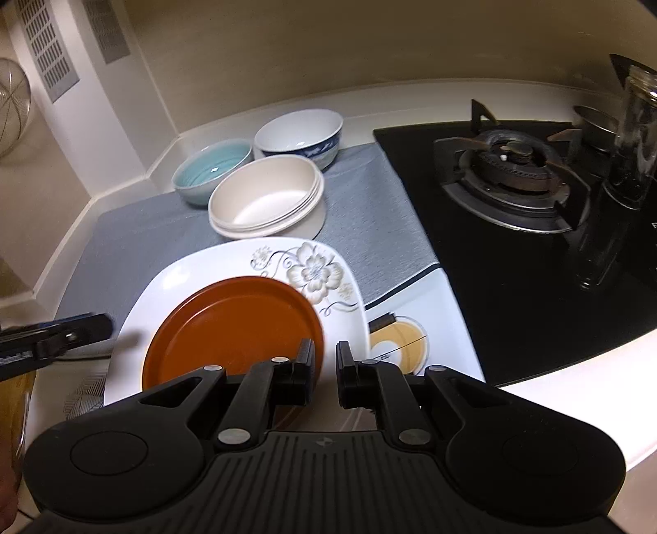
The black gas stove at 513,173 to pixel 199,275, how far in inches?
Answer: 13.1in
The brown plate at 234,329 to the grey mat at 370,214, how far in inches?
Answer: 7.4in
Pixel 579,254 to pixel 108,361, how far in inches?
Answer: 19.8in
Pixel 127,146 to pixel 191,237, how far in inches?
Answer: 8.7in
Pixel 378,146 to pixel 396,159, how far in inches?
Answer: 1.3in
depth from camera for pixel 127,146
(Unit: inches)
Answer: 15.2in
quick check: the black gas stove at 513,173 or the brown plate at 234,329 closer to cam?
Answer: the brown plate
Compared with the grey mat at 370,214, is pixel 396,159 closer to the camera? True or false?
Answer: false
